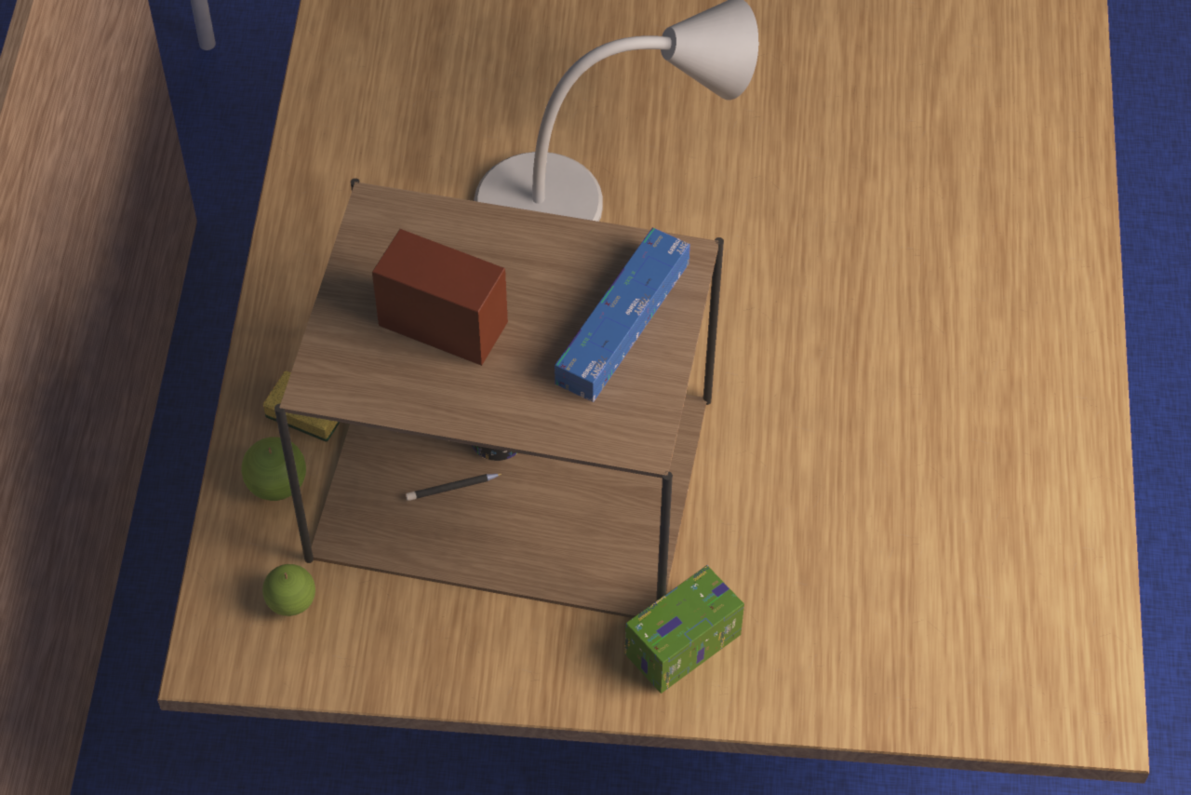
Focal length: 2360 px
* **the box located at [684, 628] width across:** 0.3 ft
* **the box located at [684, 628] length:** 0.5 ft
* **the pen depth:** 9.2 ft
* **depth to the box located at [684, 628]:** 8.6 ft
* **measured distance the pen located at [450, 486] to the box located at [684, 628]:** 1.2 ft
